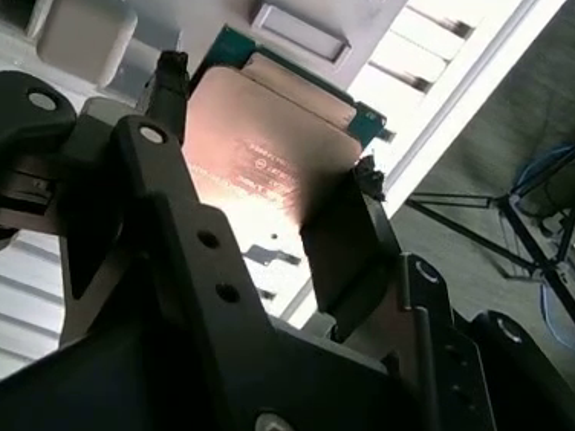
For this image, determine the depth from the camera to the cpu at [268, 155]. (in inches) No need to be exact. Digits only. 6
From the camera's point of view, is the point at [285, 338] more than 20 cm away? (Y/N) N
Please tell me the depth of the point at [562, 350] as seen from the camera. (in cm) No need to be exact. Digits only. 185
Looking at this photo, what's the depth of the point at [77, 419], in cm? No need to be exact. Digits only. 6
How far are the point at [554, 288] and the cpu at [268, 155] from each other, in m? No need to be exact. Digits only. 1.12
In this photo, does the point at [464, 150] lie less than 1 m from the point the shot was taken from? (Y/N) N
